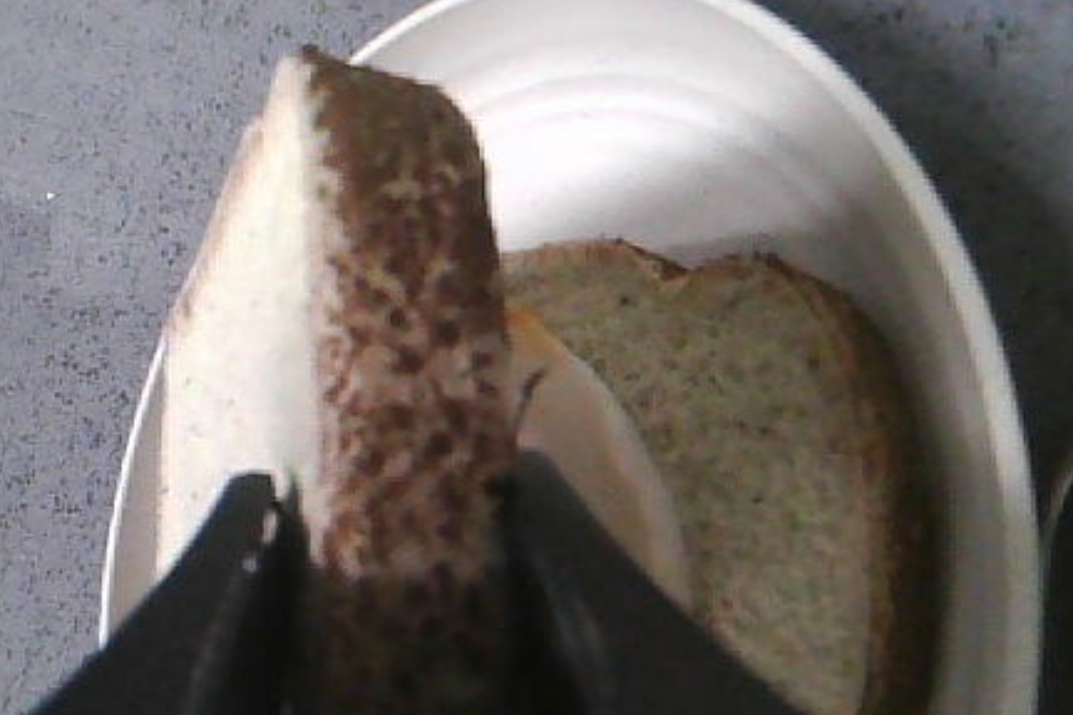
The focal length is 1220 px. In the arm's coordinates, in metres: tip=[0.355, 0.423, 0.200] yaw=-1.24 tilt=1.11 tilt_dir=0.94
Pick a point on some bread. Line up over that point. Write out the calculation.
Bread: at (751, 376)
Where the gripper would land: (757, 614)
Offset right in the image: about 0.005 m
Offset up in the image: about 0.029 m
Image right, in the arm's axes = (cos(yaw), sin(yaw)) = (cos(-1.24), sin(-1.24)) = (0.325, -0.946)
Image up, in the arm's axes = (-sin(yaw), cos(yaw)) = (0.946, 0.325)
Move = offset right * image right + offset up * image up = 0.005 * (0.325, -0.946) + 0.029 * (0.946, 0.325) = (0.029, 0.005) m
Target = tip + move = (0.355, 0.423) + (0.029, 0.005) = (0.384, 0.428) m
Distance to move = sqrt(0.029^2 + 0.005^2) = 0.029 m
Lined up before the move (within 0.02 m)? 0.029 >= 0.02, so no
